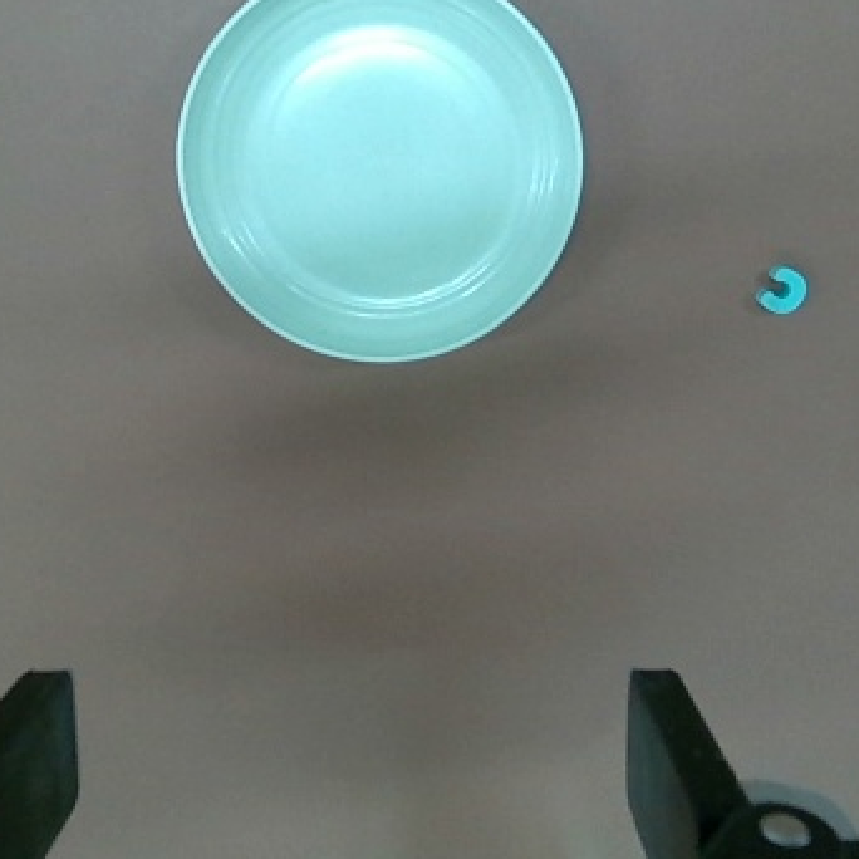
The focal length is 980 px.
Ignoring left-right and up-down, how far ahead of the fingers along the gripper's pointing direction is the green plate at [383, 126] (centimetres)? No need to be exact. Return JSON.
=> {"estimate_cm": 34}
